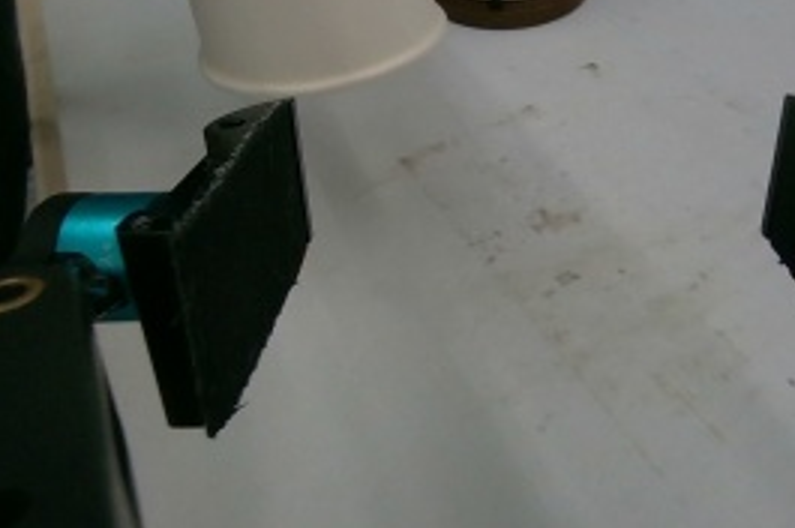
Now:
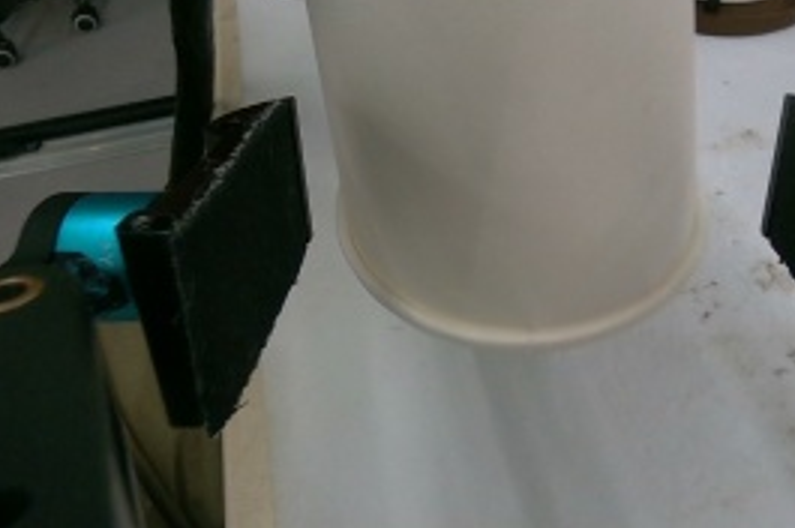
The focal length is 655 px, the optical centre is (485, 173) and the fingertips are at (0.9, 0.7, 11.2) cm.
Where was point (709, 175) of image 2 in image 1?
[495, 147]
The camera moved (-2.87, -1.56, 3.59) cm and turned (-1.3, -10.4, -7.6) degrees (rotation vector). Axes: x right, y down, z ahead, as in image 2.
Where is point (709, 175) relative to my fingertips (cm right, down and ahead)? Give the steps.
Same point in image 1: (495, 147)
Lens distortion: small
Without the rotation = (495, 147) rotated by (1.3, 10.4, 7.6) degrees = (620, 141)
Parallax in x = 620 - 709 = -89 px
Pixels from centre = 620 - 485 = 135 px
Depth = (focal length × move right - pixels from centre × move ahead) / parallax = (655 × (-2.87) - 135 × 3.59) / (-89) = (-1879.85 - 484.65) / (-89) = -2364.5 / (-89) = 26.6 cm
Right of the camera = (x - centre x) × depth / focal length = (709 - 485) × 26.6 / 655 = 9.1 cm
Down from the camera = (y - centre y) × depth / focal length = (175 - 173) × 26.6 / 655 = 0.1 cm
Offset = (right, down, depth) - fingertips = (9.1, 0.1, 26.6) - (0.9, 0.7, 11.2) = (8.2, -0.6, 15.4) cm
If I closed now, would that point be between the fingertips? no
